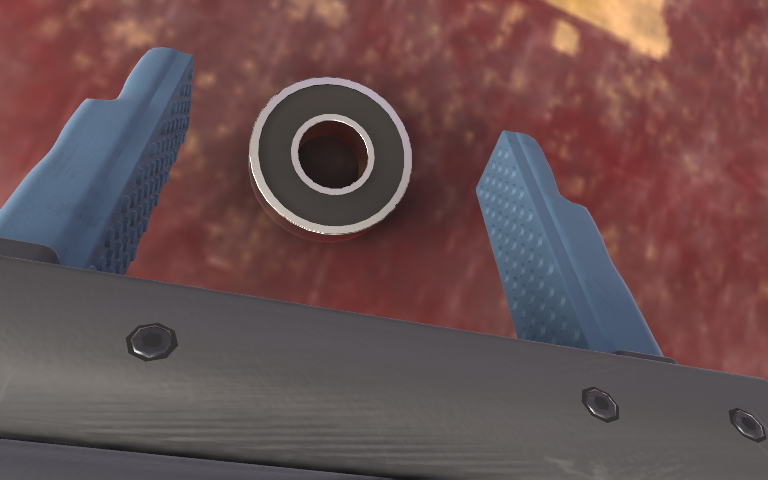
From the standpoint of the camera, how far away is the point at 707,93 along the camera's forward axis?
0.716 feet

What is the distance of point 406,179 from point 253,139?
4.5 cm

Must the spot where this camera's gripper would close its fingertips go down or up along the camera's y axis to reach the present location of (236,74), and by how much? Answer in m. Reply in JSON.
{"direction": "up", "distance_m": 0.022}

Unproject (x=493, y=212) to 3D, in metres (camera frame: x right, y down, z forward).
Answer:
(0.027, -0.007, 0.146)

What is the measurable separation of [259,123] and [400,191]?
0.144 feet

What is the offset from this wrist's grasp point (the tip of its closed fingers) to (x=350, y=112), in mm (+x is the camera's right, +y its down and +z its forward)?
(-1, -8, 20)

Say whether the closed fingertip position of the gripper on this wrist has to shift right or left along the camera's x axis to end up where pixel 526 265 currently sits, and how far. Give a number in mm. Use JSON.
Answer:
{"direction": "right", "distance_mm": 40}

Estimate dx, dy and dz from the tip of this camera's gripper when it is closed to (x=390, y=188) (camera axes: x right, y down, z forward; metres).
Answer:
(0.011, 0.014, 0.019)

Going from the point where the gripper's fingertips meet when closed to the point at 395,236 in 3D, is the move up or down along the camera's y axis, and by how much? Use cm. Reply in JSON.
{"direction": "down", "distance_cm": 2.8}

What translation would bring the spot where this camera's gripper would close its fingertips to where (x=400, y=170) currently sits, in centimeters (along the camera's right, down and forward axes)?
(1.4, 0.8, 2.1)

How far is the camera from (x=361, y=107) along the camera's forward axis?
6.73 inches

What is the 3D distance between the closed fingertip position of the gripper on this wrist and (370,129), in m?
0.022

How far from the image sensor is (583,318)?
10.1cm

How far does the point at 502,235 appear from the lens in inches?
5.48

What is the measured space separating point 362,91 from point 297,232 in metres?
0.045

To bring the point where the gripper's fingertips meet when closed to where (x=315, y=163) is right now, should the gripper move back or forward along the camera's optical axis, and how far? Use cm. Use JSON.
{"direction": "forward", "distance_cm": 2.9}

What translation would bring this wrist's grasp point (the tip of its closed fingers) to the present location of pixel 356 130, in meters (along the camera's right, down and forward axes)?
(0.001, -0.003, 0.019)

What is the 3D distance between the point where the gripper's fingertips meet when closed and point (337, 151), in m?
0.032

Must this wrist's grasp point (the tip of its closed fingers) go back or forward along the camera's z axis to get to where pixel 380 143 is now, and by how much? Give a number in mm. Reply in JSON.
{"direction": "forward", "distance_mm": 21}

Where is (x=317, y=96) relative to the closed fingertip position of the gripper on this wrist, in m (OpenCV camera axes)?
(-0.010, -0.013, 0.019)
